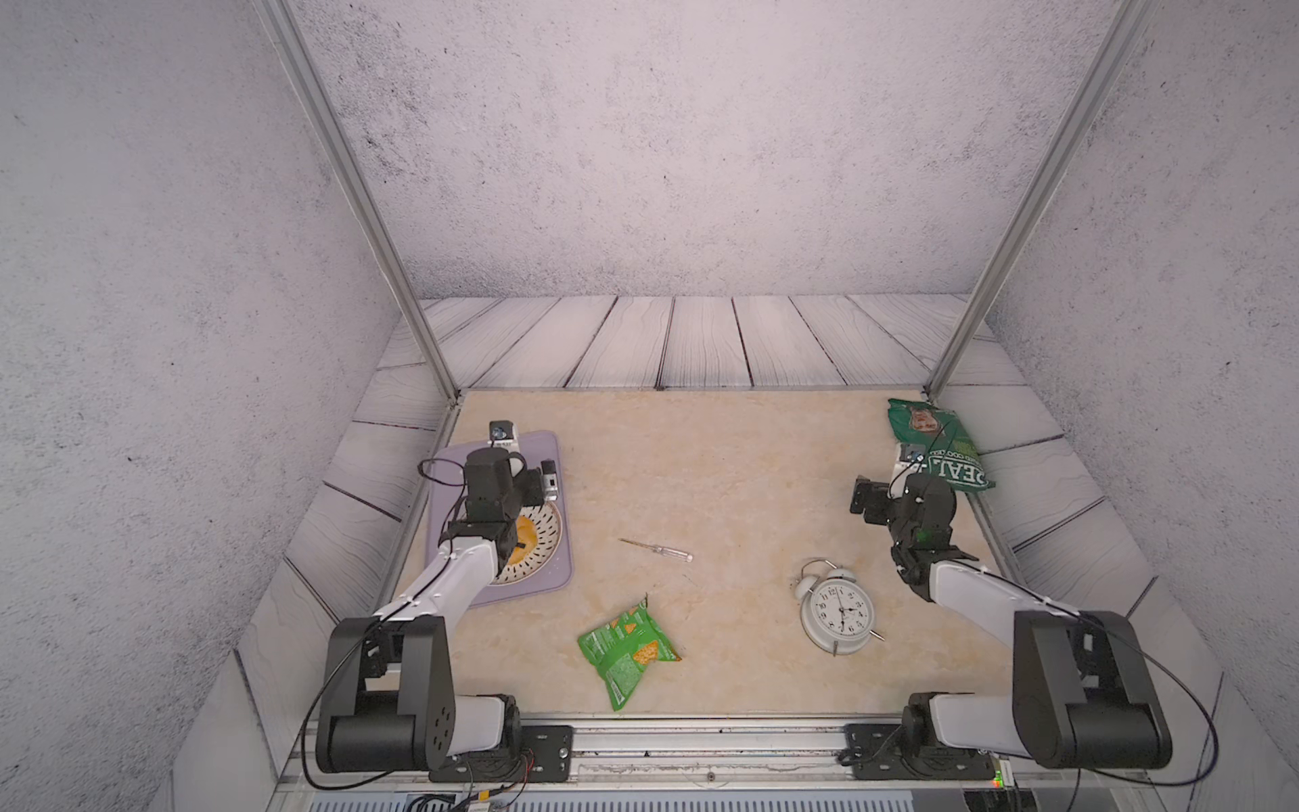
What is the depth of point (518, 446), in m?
0.809
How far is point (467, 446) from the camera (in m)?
1.144
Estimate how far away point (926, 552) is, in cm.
68.9
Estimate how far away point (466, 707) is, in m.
0.555
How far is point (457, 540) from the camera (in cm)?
62.8
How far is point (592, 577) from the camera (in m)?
0.934
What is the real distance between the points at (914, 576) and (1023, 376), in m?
0.547
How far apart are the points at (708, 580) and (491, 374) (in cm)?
71.9
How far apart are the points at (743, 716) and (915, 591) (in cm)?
33.4
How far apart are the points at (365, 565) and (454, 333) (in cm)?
51.5
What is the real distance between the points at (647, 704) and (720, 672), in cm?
12.6
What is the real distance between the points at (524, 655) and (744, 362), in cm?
76.9
